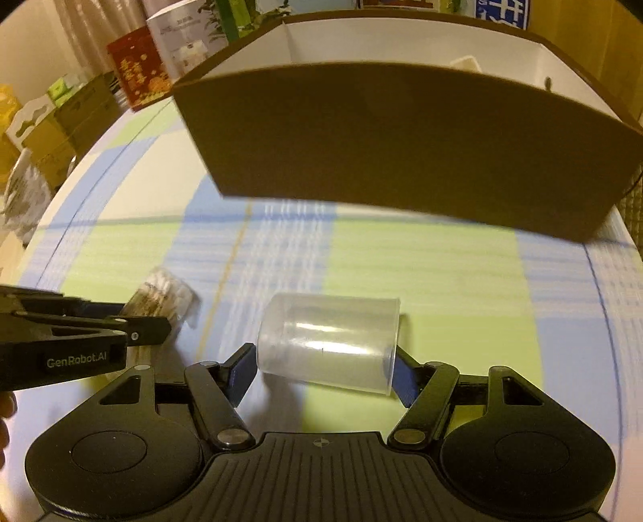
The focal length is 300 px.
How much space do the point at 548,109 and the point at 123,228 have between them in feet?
1.232

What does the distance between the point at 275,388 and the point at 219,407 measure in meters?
0.103

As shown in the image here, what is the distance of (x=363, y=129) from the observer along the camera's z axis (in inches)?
6.60

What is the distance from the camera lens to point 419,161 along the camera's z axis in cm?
17.7

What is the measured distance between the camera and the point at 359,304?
13.6 centimetres

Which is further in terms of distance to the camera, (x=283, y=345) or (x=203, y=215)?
(x=203, y=215)

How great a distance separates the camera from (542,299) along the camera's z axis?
169 mm

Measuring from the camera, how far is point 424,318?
7.02 inches

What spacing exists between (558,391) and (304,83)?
0.243 m

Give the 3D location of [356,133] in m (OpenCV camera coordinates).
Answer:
(0.023, -0.090, 0.172)

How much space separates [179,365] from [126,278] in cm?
11.1

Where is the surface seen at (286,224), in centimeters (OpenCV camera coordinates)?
(-2.7, -4.3, 23.5)

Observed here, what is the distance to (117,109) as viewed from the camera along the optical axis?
0.987 m

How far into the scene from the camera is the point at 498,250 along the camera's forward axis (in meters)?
0.195

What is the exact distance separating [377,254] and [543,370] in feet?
0.462

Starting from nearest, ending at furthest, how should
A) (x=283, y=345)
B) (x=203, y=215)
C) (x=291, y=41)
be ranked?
(x=283, y=345) < (x=203, y=215) < (x=291, y=41)

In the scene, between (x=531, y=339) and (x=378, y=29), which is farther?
(x=378, y=29)

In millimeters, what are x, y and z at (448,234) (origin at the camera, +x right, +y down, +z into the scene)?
(96, -32, 209)

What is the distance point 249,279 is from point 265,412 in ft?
0.311

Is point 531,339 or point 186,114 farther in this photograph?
point 186,114

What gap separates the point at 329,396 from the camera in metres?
0.161

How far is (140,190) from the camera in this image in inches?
11.86

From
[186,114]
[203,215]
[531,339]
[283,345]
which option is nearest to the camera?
[283,345]
